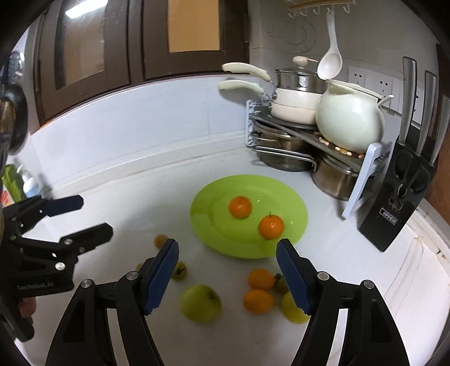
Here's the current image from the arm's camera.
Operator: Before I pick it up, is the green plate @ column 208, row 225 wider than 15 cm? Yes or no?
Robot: Yes.
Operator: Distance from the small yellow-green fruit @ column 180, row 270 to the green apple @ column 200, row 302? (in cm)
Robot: Approximately 6.5 cm.
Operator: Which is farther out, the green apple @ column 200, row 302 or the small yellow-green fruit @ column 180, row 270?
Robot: The small yellow-green fruit.
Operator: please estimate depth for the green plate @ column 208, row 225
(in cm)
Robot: Approximately 29.4 cm.
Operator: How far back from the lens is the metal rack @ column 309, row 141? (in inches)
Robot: Approximately 12.7 in.
